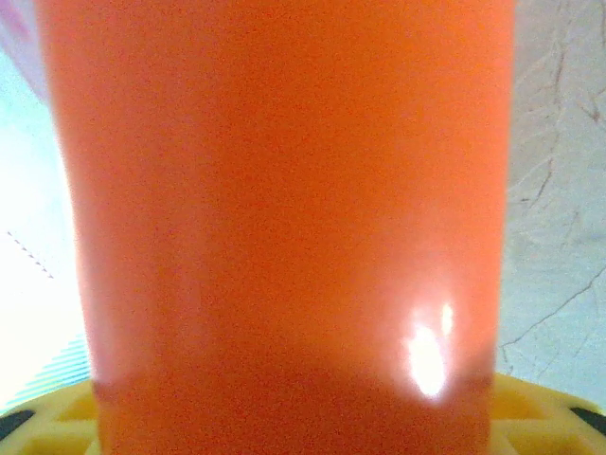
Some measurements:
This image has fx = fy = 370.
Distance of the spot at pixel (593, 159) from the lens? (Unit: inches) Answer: Its depth is about 3.2 in.
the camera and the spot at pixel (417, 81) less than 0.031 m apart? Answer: No.
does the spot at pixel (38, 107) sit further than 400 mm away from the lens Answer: No.
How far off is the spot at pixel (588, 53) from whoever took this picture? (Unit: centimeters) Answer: About 6.9 cm from the camera.
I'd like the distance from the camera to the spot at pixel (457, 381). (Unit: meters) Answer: Roughly 0.052 m.
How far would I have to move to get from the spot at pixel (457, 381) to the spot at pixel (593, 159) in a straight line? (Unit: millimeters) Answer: I'd say 63 mm.
